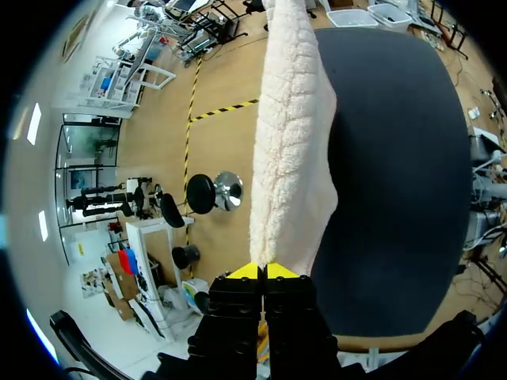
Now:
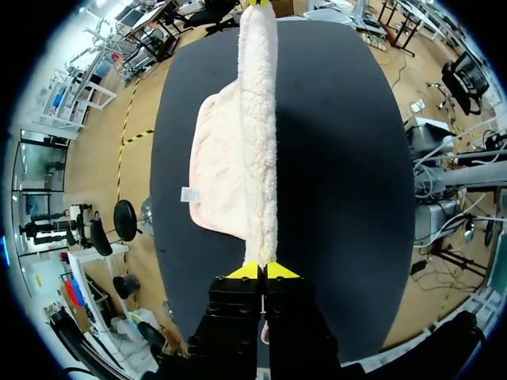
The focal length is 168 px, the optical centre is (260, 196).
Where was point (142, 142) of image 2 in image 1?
[214, 119]
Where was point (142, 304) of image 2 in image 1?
[197, 274]
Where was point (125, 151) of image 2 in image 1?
[193, 128]
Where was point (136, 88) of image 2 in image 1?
[199, 68]
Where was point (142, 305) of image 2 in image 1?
[197, 276]
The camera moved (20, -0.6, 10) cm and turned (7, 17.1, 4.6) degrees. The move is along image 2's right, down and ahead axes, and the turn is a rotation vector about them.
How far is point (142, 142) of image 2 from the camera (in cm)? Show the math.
Match in image 1: (214, 119)
Lens distortion: too large to triangulate
Estimated depth ≈ 124.8 cm
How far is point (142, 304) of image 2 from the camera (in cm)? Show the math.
Match in image 1: (197, 274)
Lens distortion: too large to triangulate
Estimated depth ≈ 123.7 cm
